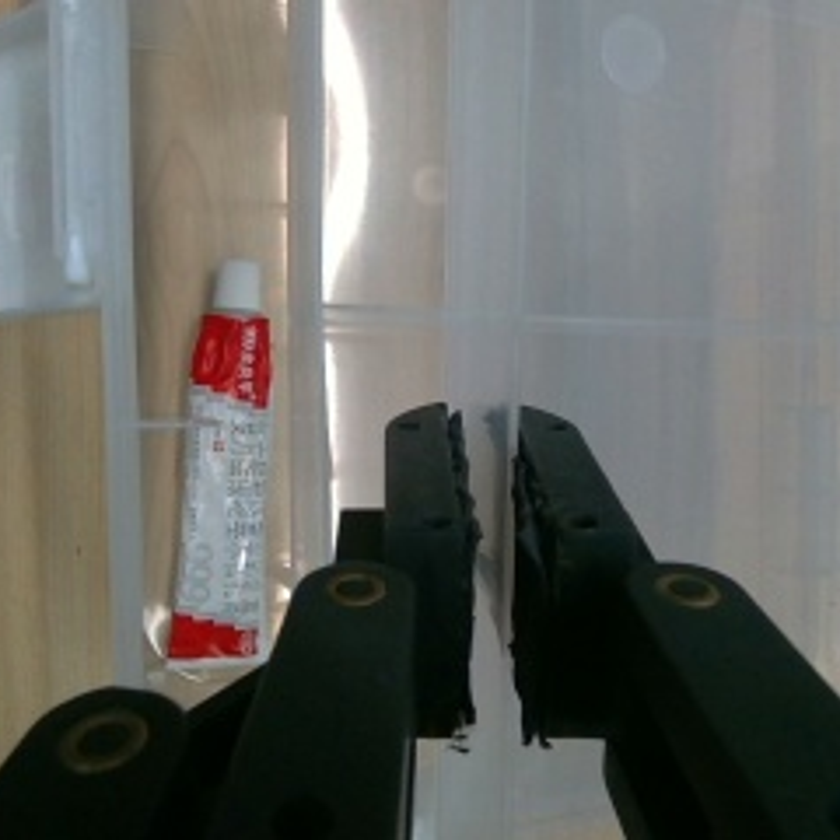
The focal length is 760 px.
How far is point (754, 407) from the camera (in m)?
0.18
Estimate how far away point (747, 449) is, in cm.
18.5
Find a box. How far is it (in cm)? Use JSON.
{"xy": [719, 351], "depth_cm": 17.9}
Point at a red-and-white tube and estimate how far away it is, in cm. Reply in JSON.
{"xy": [222, 481], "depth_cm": 21.2}
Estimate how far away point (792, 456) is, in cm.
18.9
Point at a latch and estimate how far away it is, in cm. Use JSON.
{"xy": [29, 169], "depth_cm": 17.3}
